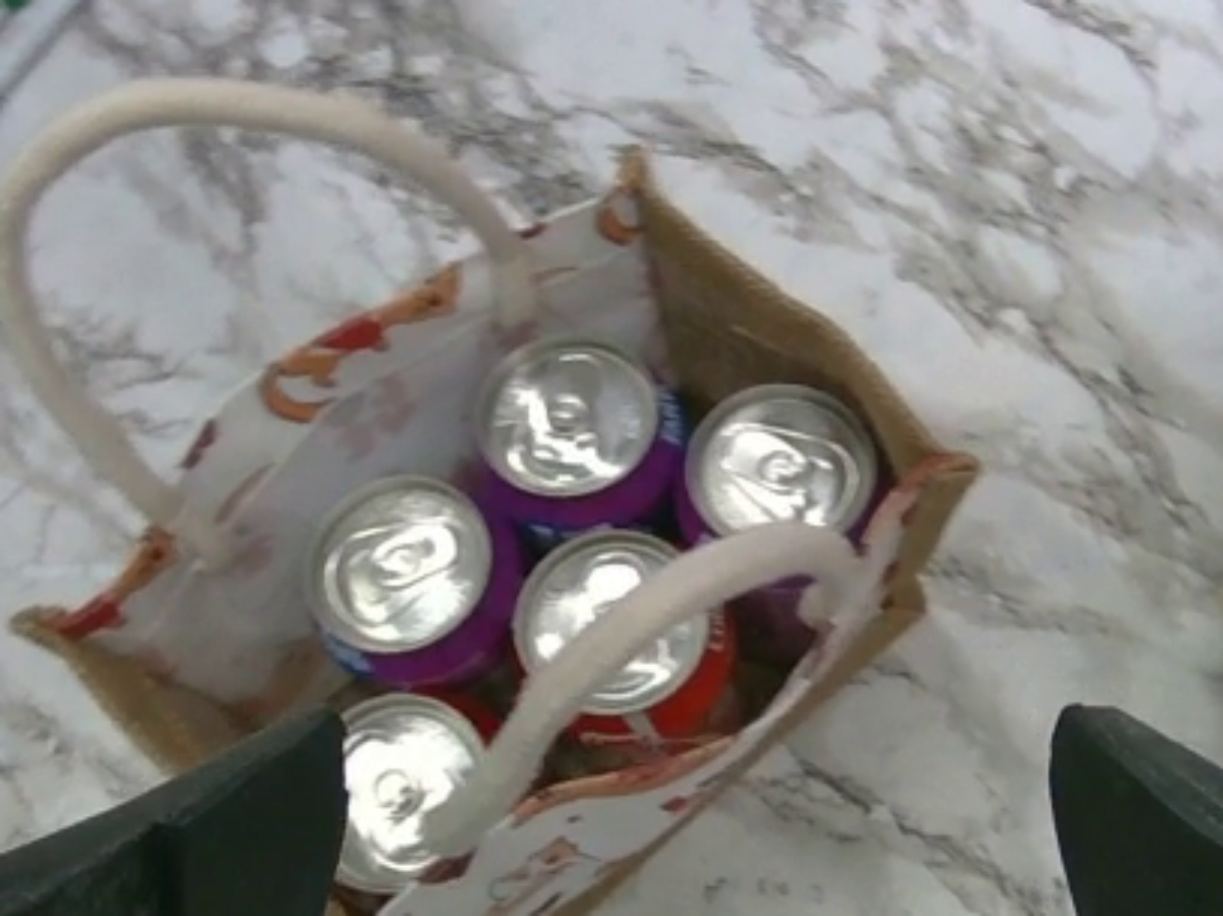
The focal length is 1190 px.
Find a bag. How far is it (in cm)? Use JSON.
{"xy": [196, 650], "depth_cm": 35.0}
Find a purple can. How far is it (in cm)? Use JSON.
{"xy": [410, 575], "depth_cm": 34.0}
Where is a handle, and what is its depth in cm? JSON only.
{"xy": [323, 118], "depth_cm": 25.2}
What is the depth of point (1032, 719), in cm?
43.6
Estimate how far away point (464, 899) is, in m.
0.303
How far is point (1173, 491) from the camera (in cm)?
46.1
